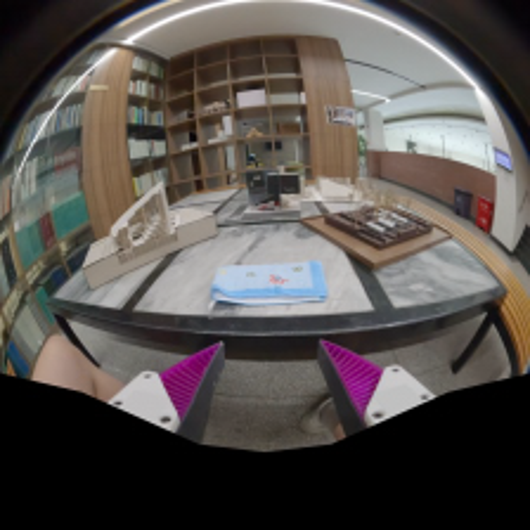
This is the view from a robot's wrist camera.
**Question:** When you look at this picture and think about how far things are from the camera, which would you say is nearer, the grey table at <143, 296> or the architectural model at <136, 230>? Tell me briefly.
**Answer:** The grey table is nearer the lens.

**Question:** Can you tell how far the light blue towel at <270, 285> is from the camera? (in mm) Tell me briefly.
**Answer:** The light blue towel at <270, 285> sits about 447 mm away.

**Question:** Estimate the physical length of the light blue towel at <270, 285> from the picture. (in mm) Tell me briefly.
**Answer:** around 251 mm

